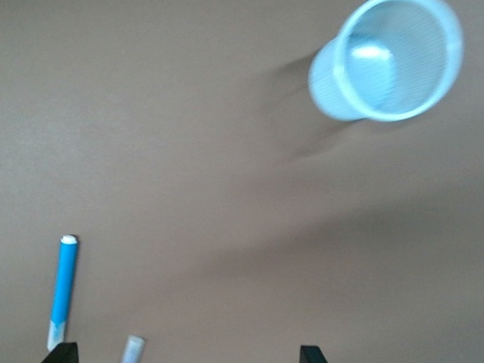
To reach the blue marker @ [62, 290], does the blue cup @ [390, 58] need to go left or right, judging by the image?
Left.
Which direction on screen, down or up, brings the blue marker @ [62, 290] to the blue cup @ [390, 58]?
Up.
